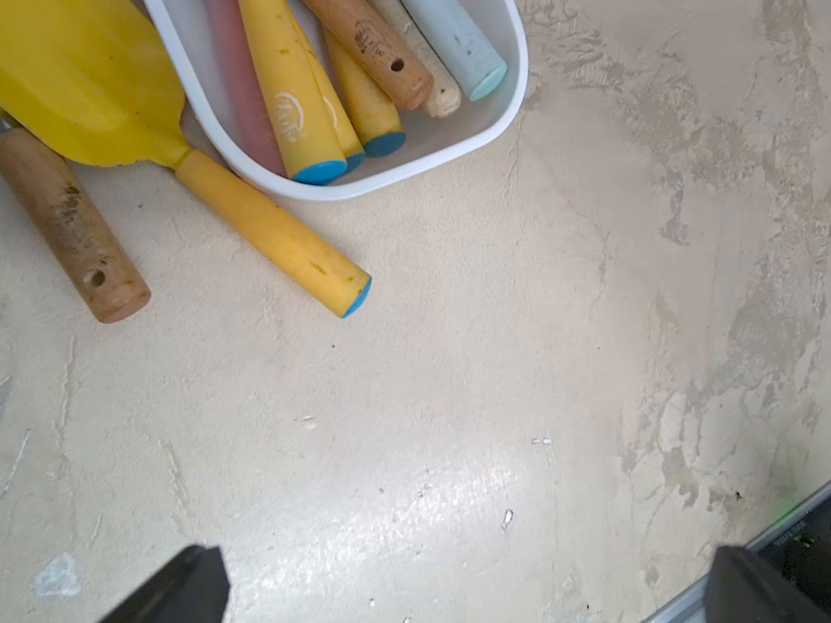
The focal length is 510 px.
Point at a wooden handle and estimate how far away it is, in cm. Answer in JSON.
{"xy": [67, 228], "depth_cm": 20.0}
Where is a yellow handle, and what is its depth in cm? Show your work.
Pixel: (268, 228)
Edge pixels: (184, 160), (361, 302)
Size in the image = √((361 − 184)² + (302 − 160)²) = 227 px
Actual size ≈ 10.1 cm
Distance = focal length × actual size / size in the image = 510 × 10.1 / 227 = 22.7 cm
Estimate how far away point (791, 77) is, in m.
0.489
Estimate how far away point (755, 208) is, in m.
0.450
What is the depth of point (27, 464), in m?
0.211
